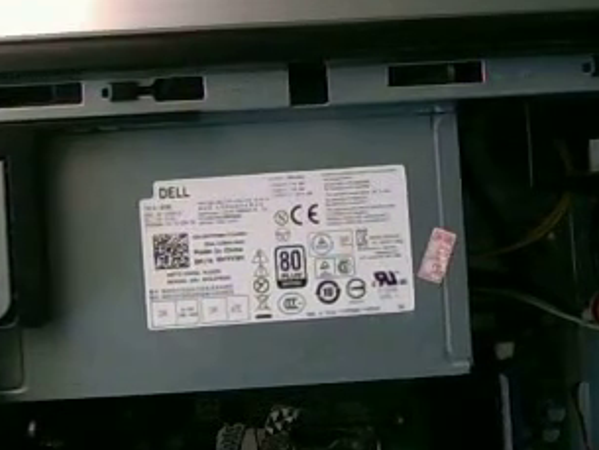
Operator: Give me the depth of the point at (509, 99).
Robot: 228mm
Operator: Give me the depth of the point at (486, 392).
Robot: 370mm
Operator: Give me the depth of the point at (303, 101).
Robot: 216mm
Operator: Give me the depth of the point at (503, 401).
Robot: 366mm
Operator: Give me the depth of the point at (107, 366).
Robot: 221mm
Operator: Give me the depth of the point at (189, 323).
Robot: 224mm
